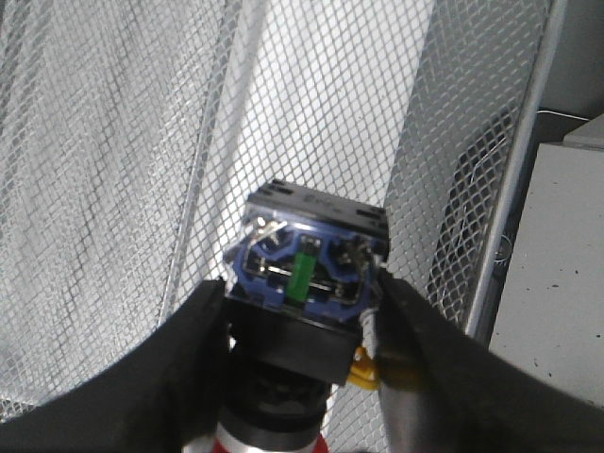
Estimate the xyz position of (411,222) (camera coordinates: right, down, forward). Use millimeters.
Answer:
(60, 9, 255)

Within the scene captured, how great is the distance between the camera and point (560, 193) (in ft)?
2.44

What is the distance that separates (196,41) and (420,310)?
20.8 cm

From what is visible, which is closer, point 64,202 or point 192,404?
point 192,404

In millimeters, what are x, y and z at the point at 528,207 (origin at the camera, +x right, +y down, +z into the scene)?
(393, 3, 813)

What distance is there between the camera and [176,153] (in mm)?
255

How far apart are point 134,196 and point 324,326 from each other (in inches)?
7.03

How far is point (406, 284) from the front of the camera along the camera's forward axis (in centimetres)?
11.3

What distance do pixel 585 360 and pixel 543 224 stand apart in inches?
9.06

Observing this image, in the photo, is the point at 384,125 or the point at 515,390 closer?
the point at 515,390

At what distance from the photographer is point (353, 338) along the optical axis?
0.341ft

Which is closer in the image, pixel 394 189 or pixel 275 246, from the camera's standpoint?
pixel 275 246

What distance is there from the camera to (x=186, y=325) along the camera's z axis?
9.1cm

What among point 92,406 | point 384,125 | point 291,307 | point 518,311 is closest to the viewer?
point 92,406

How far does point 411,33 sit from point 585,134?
0.72 meters

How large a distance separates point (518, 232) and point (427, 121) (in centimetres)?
65.1

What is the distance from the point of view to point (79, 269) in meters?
0.26

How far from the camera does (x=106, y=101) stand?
0.25 metres

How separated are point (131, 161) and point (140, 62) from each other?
2.09 inches

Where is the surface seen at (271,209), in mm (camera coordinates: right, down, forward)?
(-7, 1, 108)

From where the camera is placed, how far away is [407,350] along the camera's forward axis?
91mm

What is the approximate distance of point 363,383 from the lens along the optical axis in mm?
121

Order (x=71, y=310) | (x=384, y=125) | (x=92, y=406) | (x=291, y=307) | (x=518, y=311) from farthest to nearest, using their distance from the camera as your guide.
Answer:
1. (x=518, y=311)
2. (x=71, y=310)
3. (x=384, y=125)
4. (x=291, y=307)
5. (x=92, y=406)
